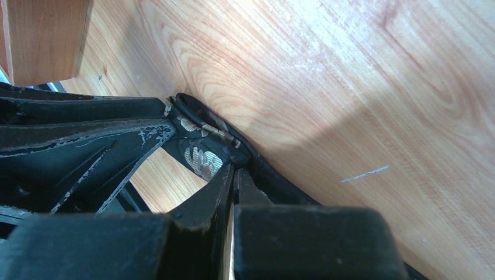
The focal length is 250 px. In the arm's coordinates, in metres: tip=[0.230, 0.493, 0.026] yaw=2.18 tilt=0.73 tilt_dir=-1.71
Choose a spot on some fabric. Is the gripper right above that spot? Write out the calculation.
Fabric: pixel (206, 144)
Going straight down, the gripper lands at: (243, 162)
Gap right in the image: about -0.014 m
Gap up in the image: about 0.016 m
Image right, in the arm's axes = (cos(yaw), sin(yaw)) = (cos(2.18), sin(2.18)) = (-0.572, 0.820)
Image up, in the arm's axes = (-sin(yaw), cos(yaw)) = (-0.820, -0.572)
Move = gap right * image right + gap up * image up = -0.014 * (-0.572, 0.820) + 0.016 * (-0.820, -0.572) = (-0.005, -0.021) m
Goal = tip + move = (0.230, 0.493) + (-0.005, -0.021) = (0.225, 0.472) m
Length of the move = sqrt((-0.005)^2 + (-0.021)^2) = 0.022 m
Lined up (within 0.02 m)? 0.022 >= 0.02, so no
